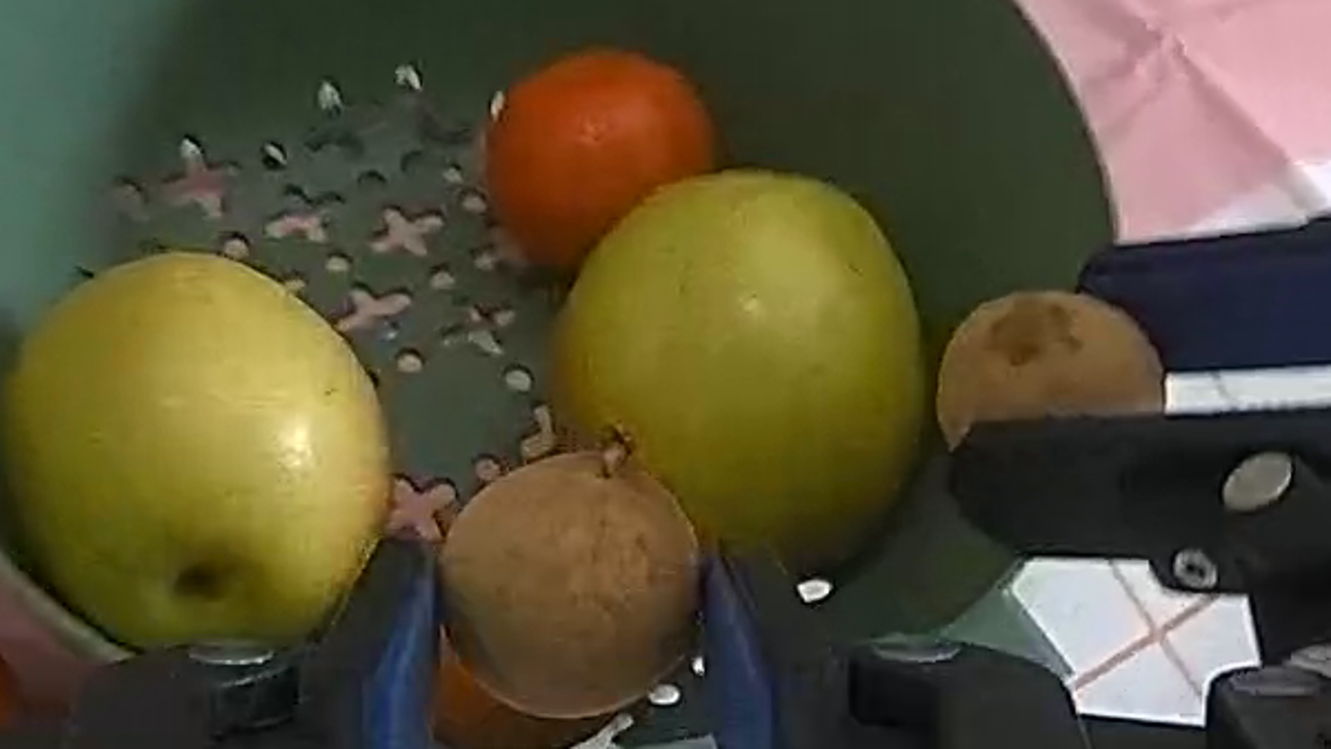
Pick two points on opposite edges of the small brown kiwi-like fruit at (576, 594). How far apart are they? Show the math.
Real size: about 2.4 cm
Opposite edges: (515, 470), (630, 701)
Apparent size = sqrt((630 - 515)^2 + (701 - 470)^2) = 258 px
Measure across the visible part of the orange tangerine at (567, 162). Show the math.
Real size: about 4.3 cm
Opposite edges: (496, 217), (683, 74)
Apparent size = sqrt((683 - 496)^2 + (217 - 74)^2) = 235 px
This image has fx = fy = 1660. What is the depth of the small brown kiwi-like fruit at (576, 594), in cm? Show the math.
Depth = focal length * real size / apparent size = 1660 * 2.4 / 258 = 15.4 cm
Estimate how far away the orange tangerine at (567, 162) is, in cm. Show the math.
Depth = focal length * real size / apparent size = 1660 * 4.3 / 235 = 30.4 cm
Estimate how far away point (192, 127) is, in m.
0.317
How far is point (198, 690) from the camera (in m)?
0.100
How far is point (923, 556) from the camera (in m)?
0.238
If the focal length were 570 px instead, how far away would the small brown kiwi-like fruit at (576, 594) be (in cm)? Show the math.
Depth = focal length * real size / apparent size = 570 * 2.4 / 258 = 5.3 cm
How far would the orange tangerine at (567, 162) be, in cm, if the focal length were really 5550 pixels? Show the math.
Depth = focal length * real size / apparent size = 5550 * 4.3 / 235 = 101.6 cm
